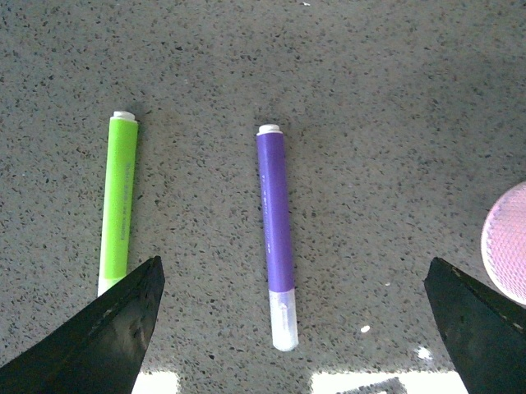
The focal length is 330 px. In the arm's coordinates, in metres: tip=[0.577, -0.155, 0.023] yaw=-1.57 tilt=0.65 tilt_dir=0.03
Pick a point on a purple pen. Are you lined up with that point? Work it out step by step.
Purple pen: at (271, 149)
Going straight down, the gripper lands at: (278, 257)
Gap right in the image ~ -0.006 m
Gap up in the image ~ 0.062 m
Image right, in the arm's axes = (cos(yaw), sin(yaw)) = (cos(-1.57), sin(-1.57)) = (0.001, -1.000)
Image up, in the arm's axes = (-sin(yaw), cos(yaw)) = (1.000, 0.001)
Move = gap right * image right + gap up * image up = -0.006 * (0.001, -1.000) + 0.062 * (1.000, 0.001) = (0.062, 0.006) m
New position = tip + move = (0.577, -0.155) + (0.062, 0.006) = (0.639, -0.149) m
Distance to move = sqrt(0.062**2 + 0.006**2) = 0.062 m
Lined up (within 0.02 m)? 0.062 >= 0.02, so no
